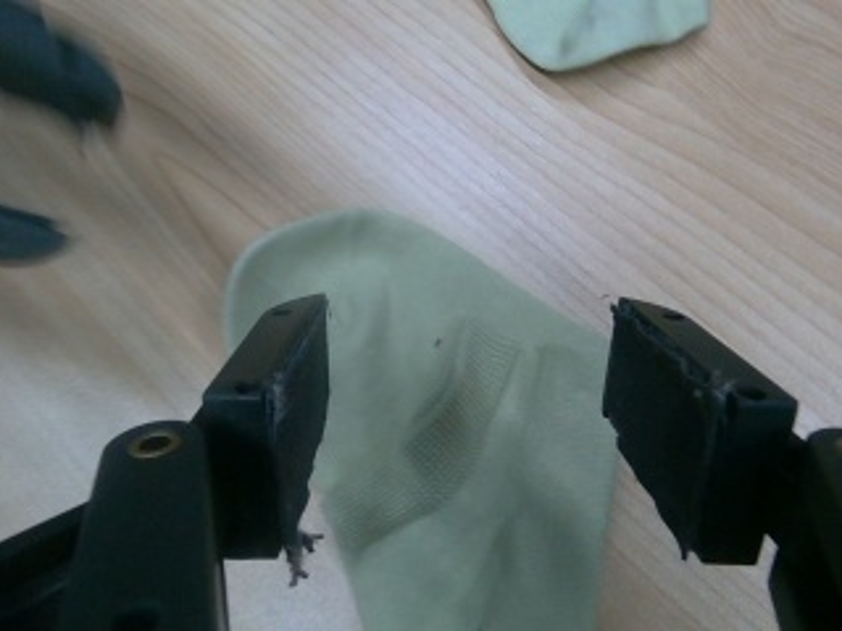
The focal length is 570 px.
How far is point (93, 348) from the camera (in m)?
0.17
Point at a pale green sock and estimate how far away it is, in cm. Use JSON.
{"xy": [567, 32], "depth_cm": 18.9}
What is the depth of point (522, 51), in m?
0.19
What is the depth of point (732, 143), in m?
0.18
